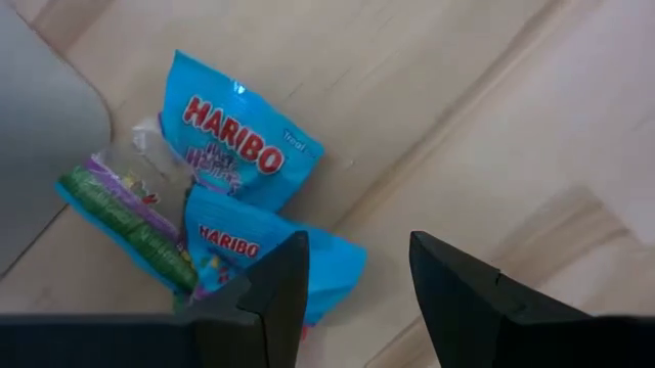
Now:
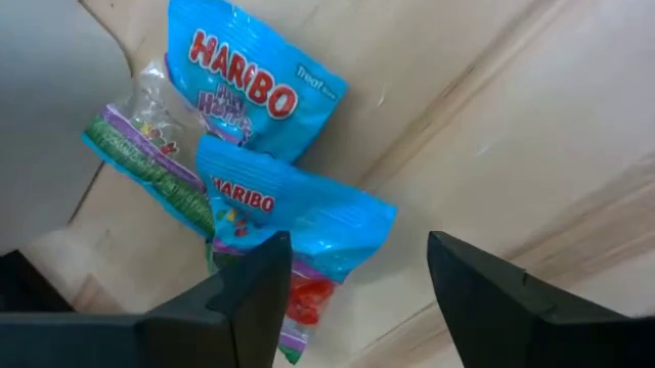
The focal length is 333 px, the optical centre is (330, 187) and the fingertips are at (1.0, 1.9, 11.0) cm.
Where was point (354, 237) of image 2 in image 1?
[332, 278]
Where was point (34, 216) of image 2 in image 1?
out of view
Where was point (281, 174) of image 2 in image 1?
[268, 222]
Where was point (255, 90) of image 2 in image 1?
[247, 149]
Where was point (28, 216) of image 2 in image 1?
out of view
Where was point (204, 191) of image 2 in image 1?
[179, 241]
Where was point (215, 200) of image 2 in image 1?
[197, 249]
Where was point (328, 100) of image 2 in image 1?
[308, 160]
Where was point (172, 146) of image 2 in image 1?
[153, 197]
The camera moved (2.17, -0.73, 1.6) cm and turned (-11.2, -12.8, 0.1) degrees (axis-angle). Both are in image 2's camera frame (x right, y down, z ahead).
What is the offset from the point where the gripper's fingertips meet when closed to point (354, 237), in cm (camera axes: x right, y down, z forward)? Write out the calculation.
In image 1: (332, 278)
Lens distortion: small
Corrected for the turn = (332, 278) rotated by (11.2, 12.8, -0.1) degrees = (407, 212)
Shift in x = 407 - 354 = 53 px
Pixels from centre = 407 - 330 = 77 px
Depth = (focal length * move right - pixels from centre * move ahead) / shift = (333 * 2.17 - 77 * 1.6) / 53 = (722.61 - 123.2) / 53 = 599.41 / 53 = 11.3 cm
Right of the camera = (x - centre x) * depth / focal length = (354 - 330) * 11.3 / 333 = 0.8 cm
Down from the camera = (y - centre y) * depth / focal length = (237 - 187) * 11.3 / 333 = 1.7 cm
Offset = (right, down, depth) - fingertips = (0.8, 1.7, 11.3) - (1.0, 1.9, 11.0) = (-0.2, -0.2, 0.3) cm
Between the fingers? yes
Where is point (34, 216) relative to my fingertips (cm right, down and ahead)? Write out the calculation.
In image 1: out of view, so can't triangulate
Depth ≈ 15.6 cm
Right of the camera ≈ -14.1 cm
Down from the camera ≈ 1.4 cm
Offset = (right, down, depth) - fingertips = (-14.1, 1.4, 15.6) - (1.0, 1.9, 11.0) = (-15.1, -0.5, 4.6) cm
Between the fingers? no
